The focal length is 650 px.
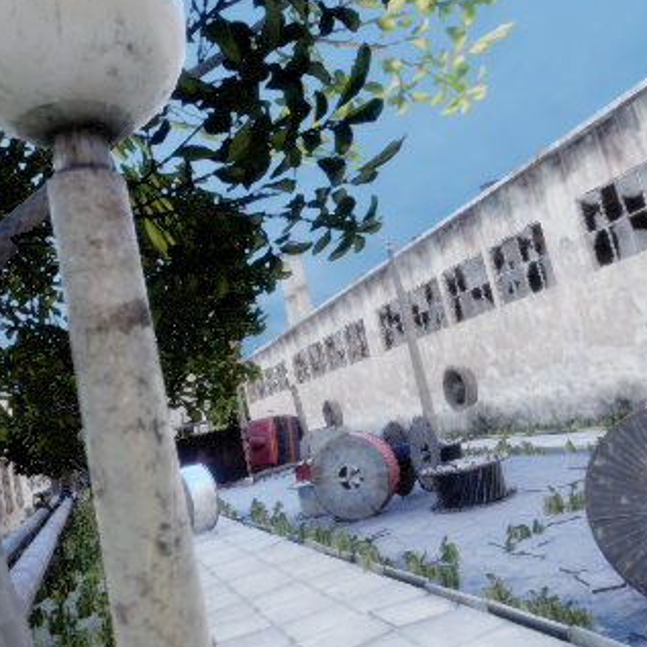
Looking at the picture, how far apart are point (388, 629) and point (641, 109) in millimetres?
17592

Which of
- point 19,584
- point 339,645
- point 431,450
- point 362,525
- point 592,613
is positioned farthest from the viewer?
point 431,450

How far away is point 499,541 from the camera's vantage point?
1084 centimetres

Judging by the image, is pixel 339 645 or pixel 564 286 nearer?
pixel 339 645

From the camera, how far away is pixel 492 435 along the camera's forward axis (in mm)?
28394

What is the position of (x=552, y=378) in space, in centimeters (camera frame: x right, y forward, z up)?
(898, 2509, -212)

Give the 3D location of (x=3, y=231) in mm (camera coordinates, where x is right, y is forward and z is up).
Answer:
(-1244, 2629, 365)

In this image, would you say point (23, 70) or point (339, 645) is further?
point (339, 645)

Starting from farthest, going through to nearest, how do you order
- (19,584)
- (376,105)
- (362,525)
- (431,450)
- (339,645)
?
(431,450), (362,525), (19,584), (339,645), (376,105)

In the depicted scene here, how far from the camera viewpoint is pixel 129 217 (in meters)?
0.82

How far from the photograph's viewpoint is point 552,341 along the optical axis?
24.7 m

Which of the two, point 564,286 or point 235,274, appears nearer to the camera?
point 235,274

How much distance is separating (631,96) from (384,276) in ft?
63.9

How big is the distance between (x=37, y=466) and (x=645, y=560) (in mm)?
19207

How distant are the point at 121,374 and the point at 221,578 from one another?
13.8 m

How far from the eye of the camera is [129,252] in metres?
0.80

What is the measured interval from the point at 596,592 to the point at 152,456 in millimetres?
8050

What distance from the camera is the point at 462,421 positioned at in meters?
31.8

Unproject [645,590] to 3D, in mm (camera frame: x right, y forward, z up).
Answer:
(3259, 6478, -2682)

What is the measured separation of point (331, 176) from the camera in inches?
125

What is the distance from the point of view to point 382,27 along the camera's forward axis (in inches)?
140

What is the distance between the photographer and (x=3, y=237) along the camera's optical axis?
2.61 metres

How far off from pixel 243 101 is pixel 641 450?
18.6 ft
